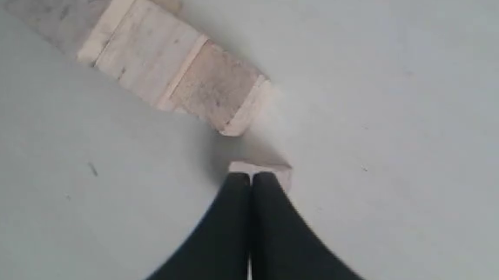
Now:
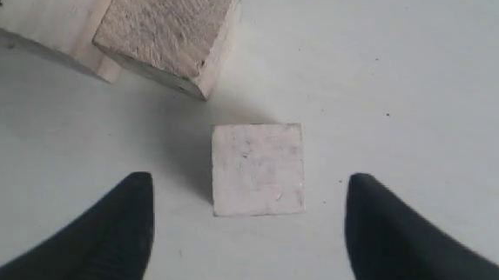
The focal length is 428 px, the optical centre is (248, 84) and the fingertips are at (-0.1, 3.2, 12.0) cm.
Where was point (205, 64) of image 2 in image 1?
[230, 123]
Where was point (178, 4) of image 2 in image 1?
[221, 82]
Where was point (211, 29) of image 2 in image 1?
[237, 102]
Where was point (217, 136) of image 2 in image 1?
[231, 167]
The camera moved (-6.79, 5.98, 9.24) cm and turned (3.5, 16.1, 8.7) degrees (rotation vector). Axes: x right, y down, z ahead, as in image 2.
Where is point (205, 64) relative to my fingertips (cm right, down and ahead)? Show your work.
In image 1: (230, 123)
Lens distortion: small
Corrected for the turn = (230, 123) rotated by (-3.5, -16.1, -8.7) degrees = (113, 164)
Disparity in y = 164 − 64 = 100 px
Pixels from centre = 164 − 84 = 80 px
Depth = (focal length × move down − pixels from centre × move ahead) ÷ disparity = (428 × 5.98 − 80 × 9.24) ÷ 100 = (2559.44 − 739.2) ÷ 100 = 1820.24 ÷ 100 = 18.2 cm
Right of the camera = (x − centre x) × depth ÷ focal length = (205 − 248) × 18.2 ÷ 428 = -1.8 cm
Down from the camera = (y − centre y) × depth ÷ focal length = (64 − 84) × 18.2 ÷ 428 = -0.9 cm
From the fingertips = (right, down, depth) − fingertips = (-1.8, -0.9, 18.2) − (-0.1, 3.2, 12.0) = (-1.7, -4.1, 6.2) cm
Between the fingers? no
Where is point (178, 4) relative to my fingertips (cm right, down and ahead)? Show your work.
In image 1: (221, 82)
Lens distortion: small
Corrected for the turn = (221, 82) rotated by (-3.5, -16.1, -8.7) degrees = (97, 123)
Disparity in y = 123 − 4 = 119 px
Pixels from centre = 123 − 84 = 39 px
Depth = (focal length × move down − pixels from centre × move ahead) ÷ disparity = (428 × 5.98 − 39 × 9.24) ÷ 119 = (2559.44 − 360.36) ÷ 119 = 2199.08 ÷ 119 = 18.5 cm
Right of the camera = (x − centre x) × depth ÷ focal length = (178 − 248) × 18.5 ÷ 428 = -3.0 cm
Down from the camera = (y − centre y) × depth ÷ focal length = (4 − 84) × 18.5 ÷ 428 = -3.5 cm
From the fingertips = (right, down, depth) − fingertips = (-3.0, -3.5, 18.5) − (-0.1, 3.2, 12.0) = (-2.9, -6.7, 6.5) cm
Between the fingers? no
